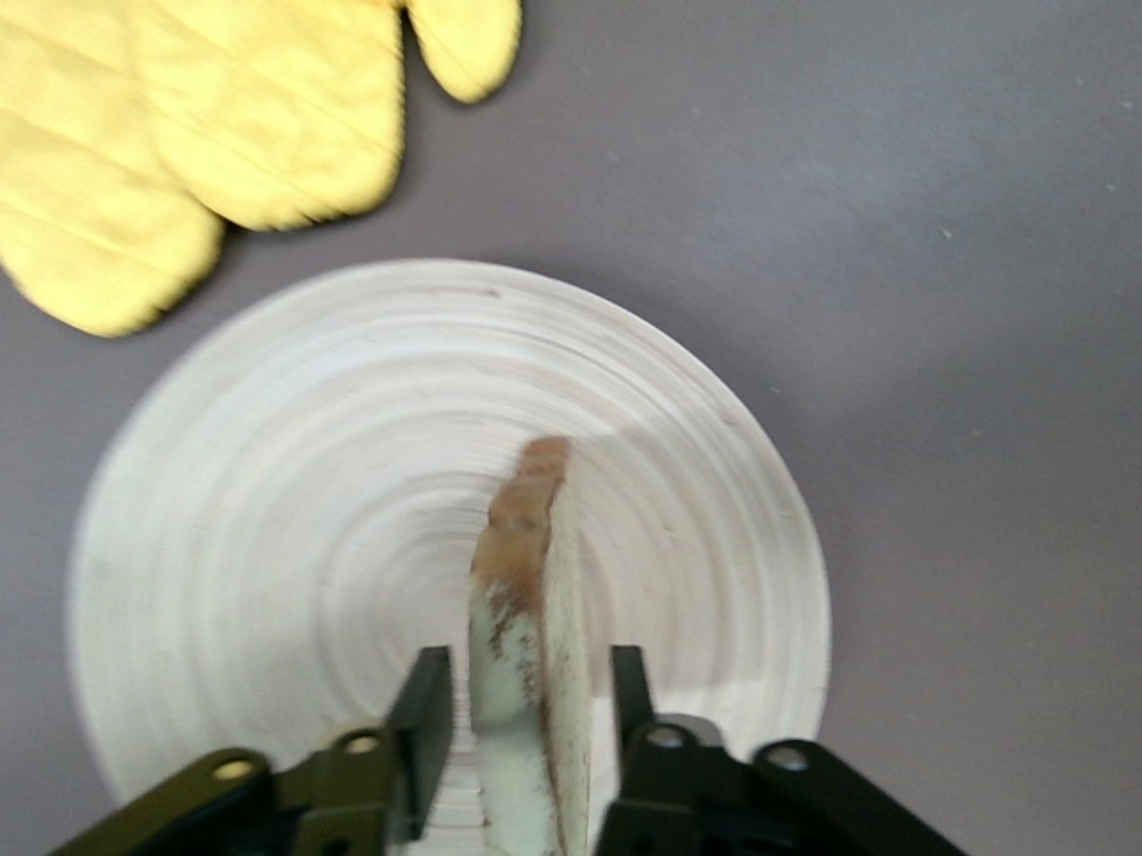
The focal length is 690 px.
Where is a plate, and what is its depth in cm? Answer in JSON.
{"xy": [270, 537], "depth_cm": 29.4}
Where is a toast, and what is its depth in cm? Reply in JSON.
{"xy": [521, 644], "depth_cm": 14.1}
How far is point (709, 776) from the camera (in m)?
0.110
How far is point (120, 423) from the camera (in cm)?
31.5
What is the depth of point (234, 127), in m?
0.276
